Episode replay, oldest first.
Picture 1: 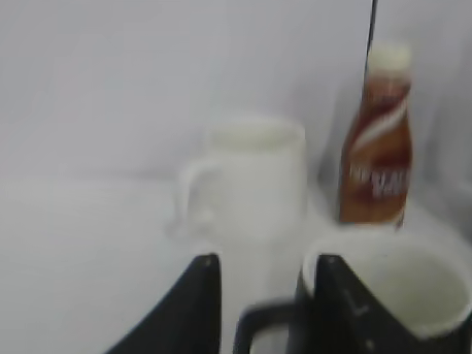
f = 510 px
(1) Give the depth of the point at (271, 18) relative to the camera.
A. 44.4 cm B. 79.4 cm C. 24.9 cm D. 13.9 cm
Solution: A
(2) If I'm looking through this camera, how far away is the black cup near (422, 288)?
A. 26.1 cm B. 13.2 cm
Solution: A
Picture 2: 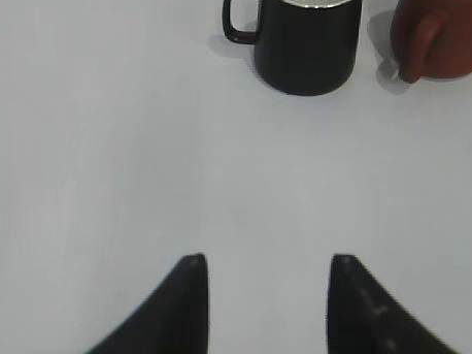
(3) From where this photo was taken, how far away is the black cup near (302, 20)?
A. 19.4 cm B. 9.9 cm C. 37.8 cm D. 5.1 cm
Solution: C
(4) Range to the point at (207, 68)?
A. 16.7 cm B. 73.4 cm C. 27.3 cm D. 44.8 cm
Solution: D
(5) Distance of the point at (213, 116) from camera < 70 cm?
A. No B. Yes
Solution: B
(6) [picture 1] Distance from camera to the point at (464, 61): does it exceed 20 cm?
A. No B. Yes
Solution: B
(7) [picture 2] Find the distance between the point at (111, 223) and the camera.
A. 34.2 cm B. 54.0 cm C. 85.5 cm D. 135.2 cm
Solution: A
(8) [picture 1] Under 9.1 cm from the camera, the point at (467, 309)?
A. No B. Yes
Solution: A
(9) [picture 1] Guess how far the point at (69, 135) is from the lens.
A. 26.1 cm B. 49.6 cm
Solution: B
